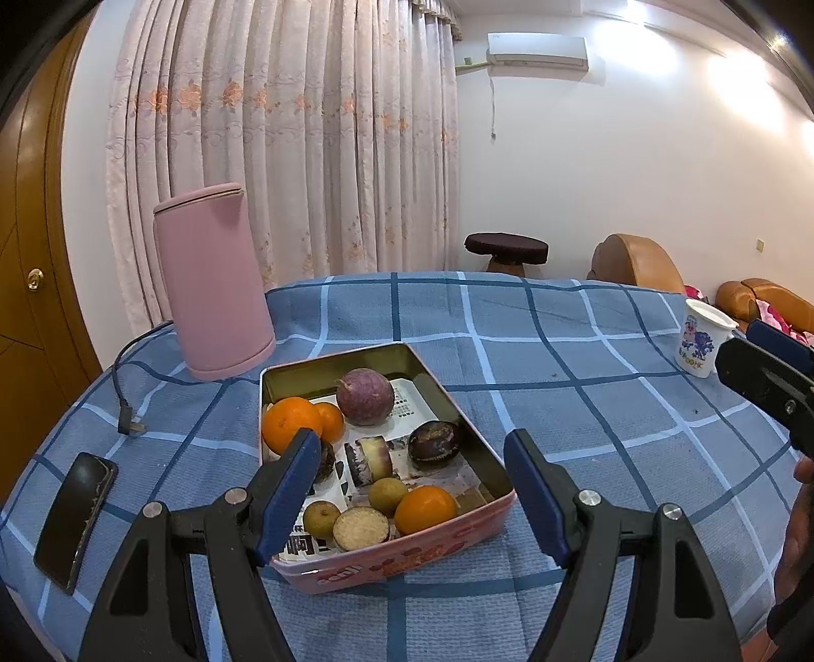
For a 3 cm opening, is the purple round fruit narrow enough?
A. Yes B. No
B.
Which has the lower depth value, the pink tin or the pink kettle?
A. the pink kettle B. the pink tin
B.
